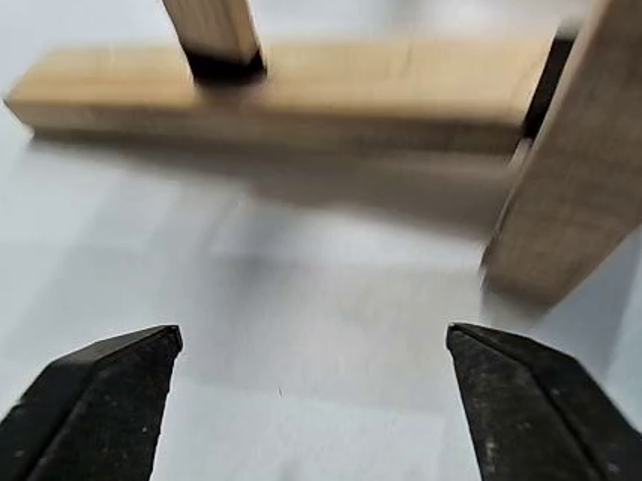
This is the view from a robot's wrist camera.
Depth reading at point (576, 138), in millimeters? 95
Please compare point (561, 222) and point (624, 5) and say which is nearer to the camera. point (624, 5)
Find the distance between point (386, 59) and the camera. I need it in millimeters. 162
Find the depth of point (45, 247). I need it in millimeters. 177
Estimate how far from the lens point (356, 114) is. I need it in millimeters. 157
How far would I have to move to get from point (561, 222) to point (386, 59) in a straight line, in millimeters? 82
